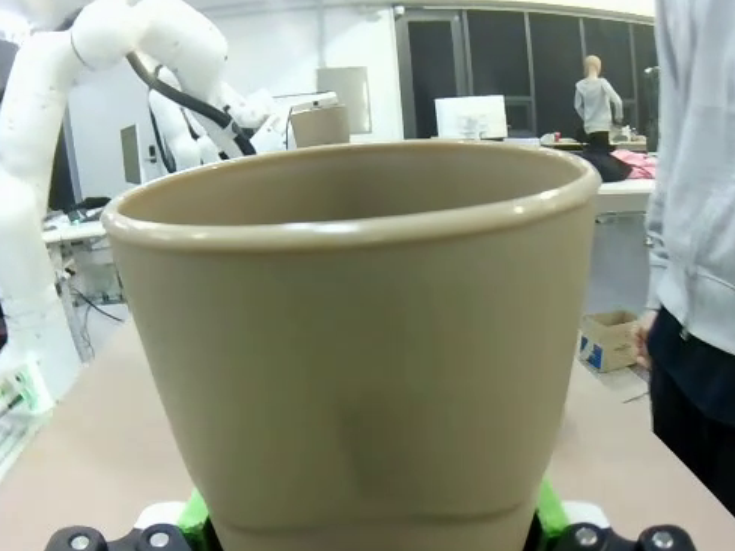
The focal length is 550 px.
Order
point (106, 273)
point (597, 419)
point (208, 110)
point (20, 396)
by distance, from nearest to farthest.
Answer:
point (597, 419), point (20, 396), point (208, 110), point (106, 273)

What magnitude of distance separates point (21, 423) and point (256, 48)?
209.79 inches

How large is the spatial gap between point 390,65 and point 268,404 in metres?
5.897

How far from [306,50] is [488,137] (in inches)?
83.04

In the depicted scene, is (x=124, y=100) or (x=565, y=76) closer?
(x=124, y=100)

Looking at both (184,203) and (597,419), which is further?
(597,419)

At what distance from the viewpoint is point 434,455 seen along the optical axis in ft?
0.221

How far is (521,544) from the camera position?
0.093 metres

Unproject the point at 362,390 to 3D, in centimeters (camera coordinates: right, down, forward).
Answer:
(-0.1, 1.3, 6.2)

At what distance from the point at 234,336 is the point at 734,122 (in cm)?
58.9

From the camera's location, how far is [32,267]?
0.750m

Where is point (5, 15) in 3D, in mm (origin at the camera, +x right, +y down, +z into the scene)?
(-3332, -2499, 3856)

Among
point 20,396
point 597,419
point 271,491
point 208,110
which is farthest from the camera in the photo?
point 208,110

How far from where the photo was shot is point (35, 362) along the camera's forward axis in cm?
77.6

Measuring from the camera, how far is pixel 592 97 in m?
4.993

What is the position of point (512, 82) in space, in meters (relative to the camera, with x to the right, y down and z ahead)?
(1.614, -2.136, 5.593)

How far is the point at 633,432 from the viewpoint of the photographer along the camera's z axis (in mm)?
428

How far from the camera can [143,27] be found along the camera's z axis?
79.4 centimetres

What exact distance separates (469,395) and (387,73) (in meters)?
5.878

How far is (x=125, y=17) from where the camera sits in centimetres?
75.5

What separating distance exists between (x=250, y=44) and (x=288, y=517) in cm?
593.5

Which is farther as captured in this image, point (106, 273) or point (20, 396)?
point (106, 273)

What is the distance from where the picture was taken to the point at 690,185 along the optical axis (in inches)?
21.18
